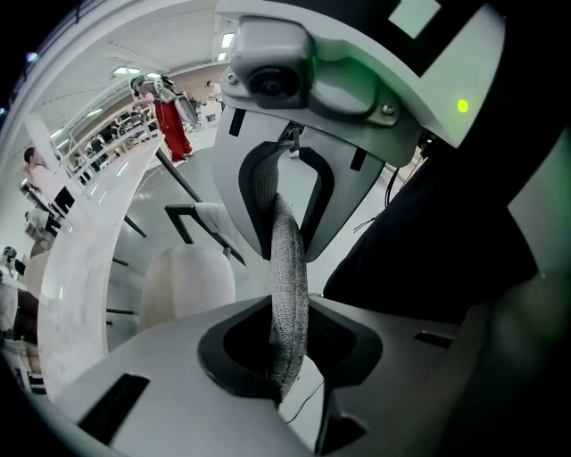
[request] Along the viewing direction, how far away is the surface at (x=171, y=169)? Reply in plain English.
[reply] As far as I can tell, the surface at (x=171, y=169) is 65.8 centimetres from the camera.
